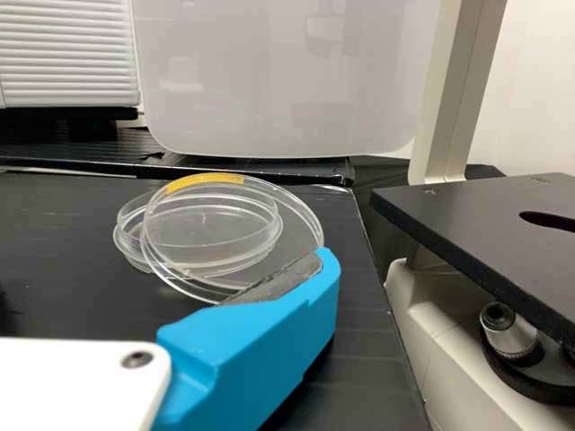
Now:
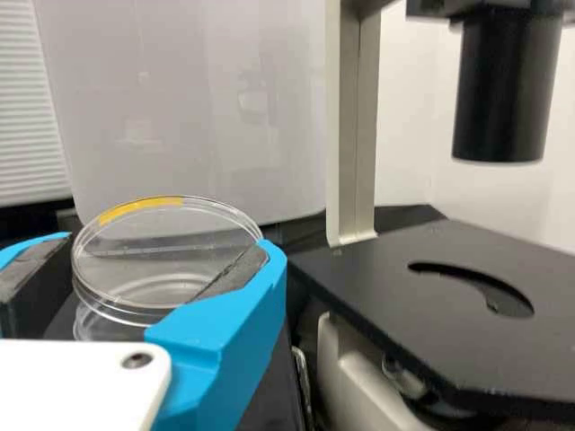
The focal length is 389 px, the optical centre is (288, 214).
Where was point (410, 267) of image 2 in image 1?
[522, 215]
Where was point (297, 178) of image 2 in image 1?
[378, 109]
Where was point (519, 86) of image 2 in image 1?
out of view
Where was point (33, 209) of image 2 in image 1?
[96, 117]
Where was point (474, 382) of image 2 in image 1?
out of view
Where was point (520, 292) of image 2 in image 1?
out of view
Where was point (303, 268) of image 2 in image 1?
[391, 201]
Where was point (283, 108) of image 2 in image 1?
[376, 23]
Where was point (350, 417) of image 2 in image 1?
[414, 366]
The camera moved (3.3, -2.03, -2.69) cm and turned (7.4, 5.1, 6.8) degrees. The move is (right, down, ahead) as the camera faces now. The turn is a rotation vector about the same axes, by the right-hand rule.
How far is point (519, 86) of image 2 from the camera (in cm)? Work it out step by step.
Same point in image 1: out of view, so can't triangulate
Depth by eye: about 20.0 cm
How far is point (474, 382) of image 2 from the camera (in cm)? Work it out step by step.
Same point in image 1: out of view, so can't triangulate
Depth by eye: about 16.3 cm
